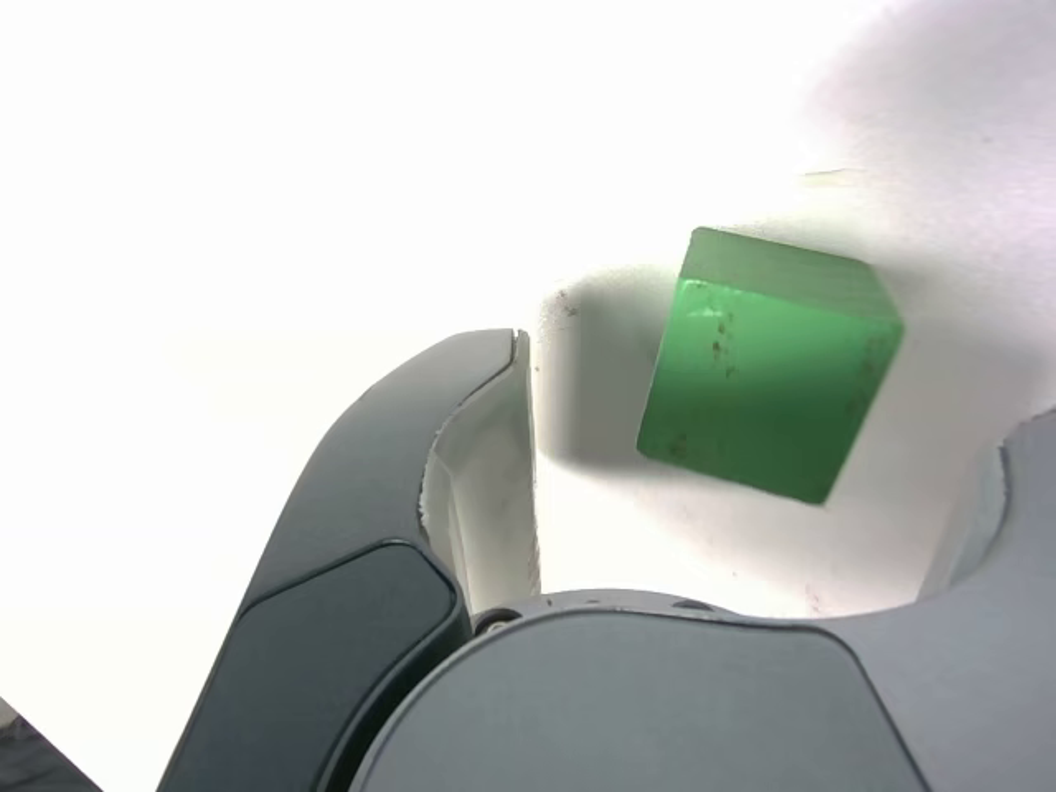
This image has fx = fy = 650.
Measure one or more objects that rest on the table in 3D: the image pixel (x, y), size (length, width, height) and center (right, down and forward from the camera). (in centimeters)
green cube: [773, 360]; [4.1, 3.9, 3.9]; [5.0, -1.0, 14.0] cm

